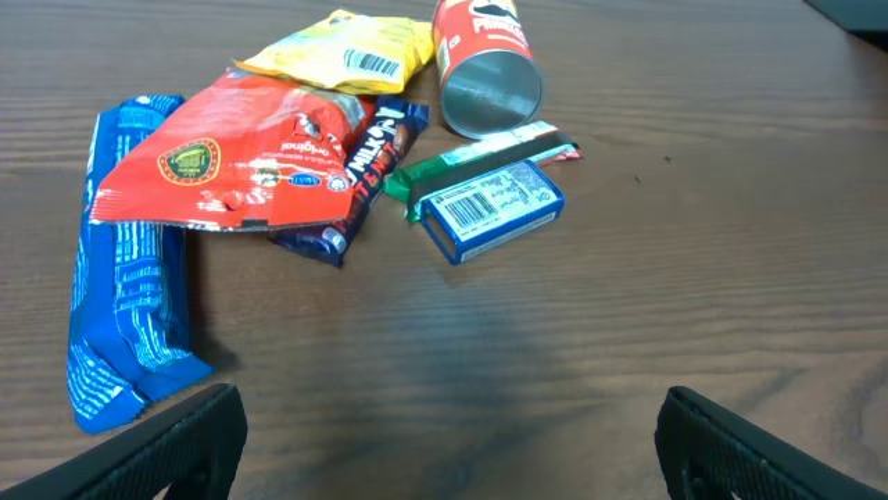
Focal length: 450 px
> need to line up on the can at pixel (491, 77), how much each way
Give it in m.
right 0.028 / up 0.045
> Give the horizontal offset in the image from the fingertips to the red snack bag at pixel (236, 168). Give it in m.
left 0.100
> Question for the scene: gripper goes 0.089m ahead in its facing direction — is the red snack bag at pixel (236, 168) still beyond it?
Yes.
> Please say if the blue packet at pixel (133, 363) is on the left or right of the tool.
left
> Along the gripper's forward direction, how far do the fingertips have left to the can at pixel (491, 77)? Give it in m. Number only.
0.232
> Along the tool's pointing axis, how far past the tip is the blue packet at pixel (133, 363)? Give it in m. Number only.
0.068
